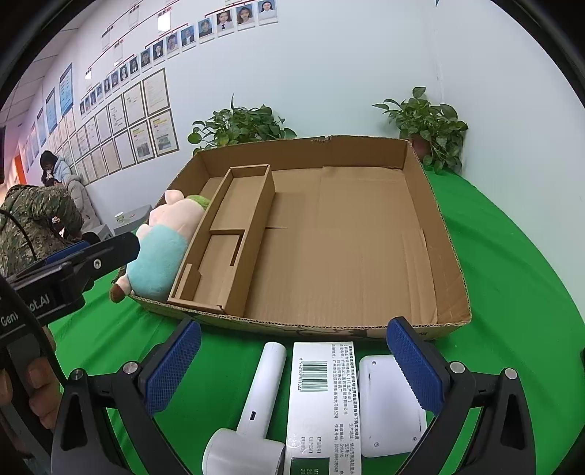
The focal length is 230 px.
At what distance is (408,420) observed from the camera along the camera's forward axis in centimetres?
14.0

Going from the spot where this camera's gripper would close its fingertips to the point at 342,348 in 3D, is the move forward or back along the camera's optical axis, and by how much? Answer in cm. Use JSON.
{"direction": "forward", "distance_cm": 7.4}

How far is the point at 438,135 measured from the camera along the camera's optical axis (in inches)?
27.61

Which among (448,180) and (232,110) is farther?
(232,110)

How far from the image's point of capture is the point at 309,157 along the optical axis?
422 mm

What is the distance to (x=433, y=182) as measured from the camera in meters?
0.67

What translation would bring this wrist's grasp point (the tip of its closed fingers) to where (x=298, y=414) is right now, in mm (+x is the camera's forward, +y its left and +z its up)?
(24, -4, -98)

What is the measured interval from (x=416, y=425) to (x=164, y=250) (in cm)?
34.0

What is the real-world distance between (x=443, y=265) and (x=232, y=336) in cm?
28.0

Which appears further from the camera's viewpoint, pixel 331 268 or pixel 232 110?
pixel 232 110

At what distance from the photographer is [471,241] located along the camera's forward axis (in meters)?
0.35

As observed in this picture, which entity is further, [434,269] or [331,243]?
[331,243]

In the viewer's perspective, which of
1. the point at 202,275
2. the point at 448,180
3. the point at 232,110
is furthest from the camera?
the point at 232,110

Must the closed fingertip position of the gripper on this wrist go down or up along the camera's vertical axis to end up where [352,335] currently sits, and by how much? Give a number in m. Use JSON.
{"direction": "down", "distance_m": 0.048}

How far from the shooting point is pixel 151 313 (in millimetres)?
298

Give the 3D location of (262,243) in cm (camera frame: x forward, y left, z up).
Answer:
(34.4, 4.6, 1.6)

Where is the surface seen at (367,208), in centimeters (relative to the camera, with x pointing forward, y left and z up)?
(35.3, -12.4, 7.6)

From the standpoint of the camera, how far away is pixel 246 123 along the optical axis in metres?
0.91

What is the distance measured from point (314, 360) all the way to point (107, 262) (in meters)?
0.19

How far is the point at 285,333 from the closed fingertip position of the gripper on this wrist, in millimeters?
123

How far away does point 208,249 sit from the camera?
0.31m

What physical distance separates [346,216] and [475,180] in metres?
0.75

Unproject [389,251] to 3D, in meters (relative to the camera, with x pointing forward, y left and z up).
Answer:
(0.299, -0.138, 0.003)

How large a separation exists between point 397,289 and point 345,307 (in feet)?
0.24

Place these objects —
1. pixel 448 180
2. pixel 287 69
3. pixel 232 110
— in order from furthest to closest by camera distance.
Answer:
pixel 232 110 > pixel 287 69 > pixel 448 180

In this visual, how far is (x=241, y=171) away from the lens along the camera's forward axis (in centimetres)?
37.6

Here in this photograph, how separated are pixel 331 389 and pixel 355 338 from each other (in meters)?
0.07
